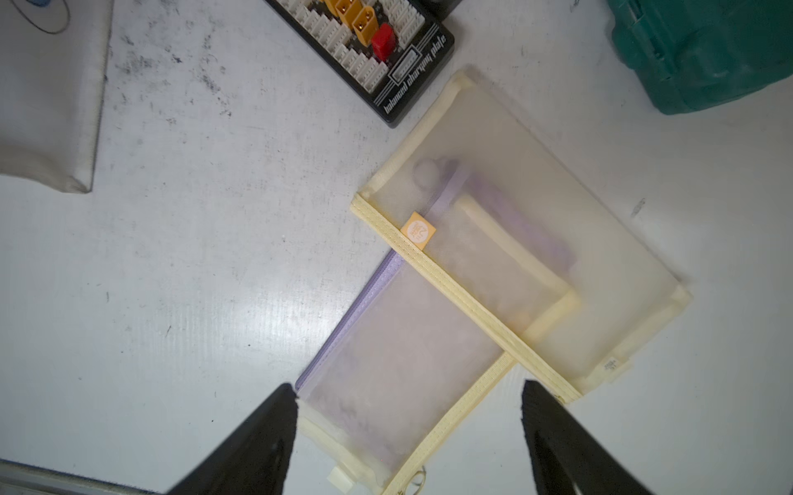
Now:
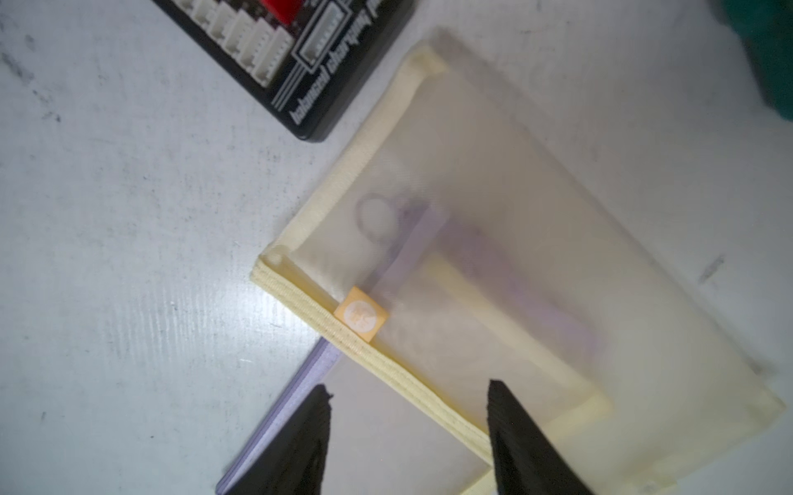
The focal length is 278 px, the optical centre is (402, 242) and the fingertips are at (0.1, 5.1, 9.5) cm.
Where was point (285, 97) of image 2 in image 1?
[382, 98]
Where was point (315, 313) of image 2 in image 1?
[388, 230]
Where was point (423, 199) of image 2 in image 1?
[457, 160]
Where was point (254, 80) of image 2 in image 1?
[364, 89]
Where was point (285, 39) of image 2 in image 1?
[384, 68]
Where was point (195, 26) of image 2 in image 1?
[334, 60]
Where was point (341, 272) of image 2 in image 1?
[404, 207]
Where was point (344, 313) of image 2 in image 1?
[407, 230]
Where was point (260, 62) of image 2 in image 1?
[368, 80]
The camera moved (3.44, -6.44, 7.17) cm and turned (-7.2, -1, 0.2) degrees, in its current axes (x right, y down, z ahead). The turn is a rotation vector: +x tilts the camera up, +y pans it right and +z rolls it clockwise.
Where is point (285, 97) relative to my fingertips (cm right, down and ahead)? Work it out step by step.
Same point in image 1: (382, 98)
Lens distortion: small
Corrected for the turn = (382, 98) rotated by (7.2, 1, -0.2) degrees = (385, 51)
Shift in x = 385 - 285 = 100 px
Pixels from centre = 385 - 402 = -17 px
Depth = (focal length * move right - pixels from centre * move ahead) / shift = (278 * 3.44 - (-17) * 7.17) / 100 = (956.32 - (-121.89)) / 100 = 1078.21 / 100 = 10.8 cm
Right of the camera ≈ -4.6 cm
Down from the camera ≈ -5.3 cm
From the fingertips = (right, down, depth) - fingertips = (-4.6, -5.3, 10.8) - (0.1, 5.1, 9.5) = (-4.7, -10.4, 1.3) cm
If I closed now, would that point be between the fingertips? no
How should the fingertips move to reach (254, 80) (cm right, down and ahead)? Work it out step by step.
Same point in image 1: (364, 89)
Lens distortion: small
Corrected for the turn = (364, 89) rotated by (7.2, 1, -0.2) degrees = (365, 40)
Shift in x = 365 - 254 = 111 px
Pixels from centre = 365 - 402 = -37 px
Depth = (focal length * move right - pixels from centre * move ahead) / shift = (278 * 3.44 - (-37) * 7.17) / 111 = (956.32 - (-265.29)) / 111 = 1221.61 / 111 = 11.0 cm
Right of the camera ≈ -5.9 cm
Down from the camera ≈ -6.0 cm
From the fingertips = (right, down, depth) - fingertips = (-5.9, -6.0, 11.0) - (0.1, 5.1, 9.5) = (-6.0, -11.1, 1.5) cm
If I closed now, would that point be between the fingertips? no
